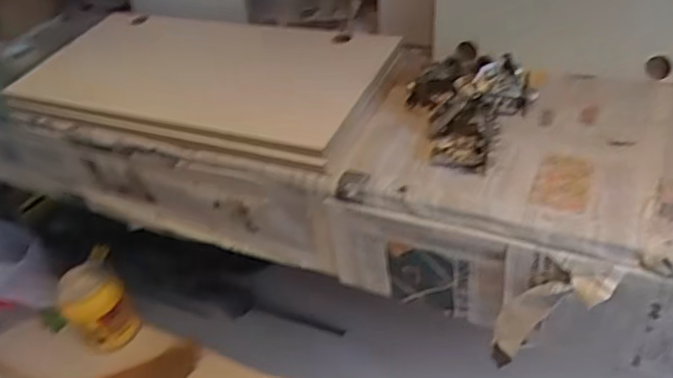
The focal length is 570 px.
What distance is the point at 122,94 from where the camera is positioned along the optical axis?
3.008 ft

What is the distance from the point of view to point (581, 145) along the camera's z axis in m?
0.726

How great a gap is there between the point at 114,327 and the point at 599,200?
1.257 meters

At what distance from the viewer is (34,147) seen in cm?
104.4

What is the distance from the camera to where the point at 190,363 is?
1.433 m

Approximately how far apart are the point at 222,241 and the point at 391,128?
0.353 meters

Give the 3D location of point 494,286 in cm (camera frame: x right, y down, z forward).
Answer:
(20.0, 12.4, 72.7)

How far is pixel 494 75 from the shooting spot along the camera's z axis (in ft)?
2.631

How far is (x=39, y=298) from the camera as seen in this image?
1.607m

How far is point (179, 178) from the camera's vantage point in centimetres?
90.9

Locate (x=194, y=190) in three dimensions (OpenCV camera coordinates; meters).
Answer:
(-0.225, 0.002, 0.910)

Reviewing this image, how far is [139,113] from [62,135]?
0.184 m

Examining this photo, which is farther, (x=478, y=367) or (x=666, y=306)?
(x=478, y=367)

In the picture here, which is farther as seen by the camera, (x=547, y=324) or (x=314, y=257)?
(x=314, y=257)

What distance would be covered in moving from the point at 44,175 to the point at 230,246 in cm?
42.7

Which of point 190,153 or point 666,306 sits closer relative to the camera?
point 666,306

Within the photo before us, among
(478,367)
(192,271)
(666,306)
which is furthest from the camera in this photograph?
(192,271)

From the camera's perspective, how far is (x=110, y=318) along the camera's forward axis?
148.9cm

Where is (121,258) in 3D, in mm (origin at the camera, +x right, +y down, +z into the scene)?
(-637, 207, 1698)

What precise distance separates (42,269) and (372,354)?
95.8cm

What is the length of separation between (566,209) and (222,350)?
104.7 centimetres

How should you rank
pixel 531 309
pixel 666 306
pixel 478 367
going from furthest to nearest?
pixel 478 367 > pixel 531 309 > pixel 666 306

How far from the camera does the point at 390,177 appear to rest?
74.9cm
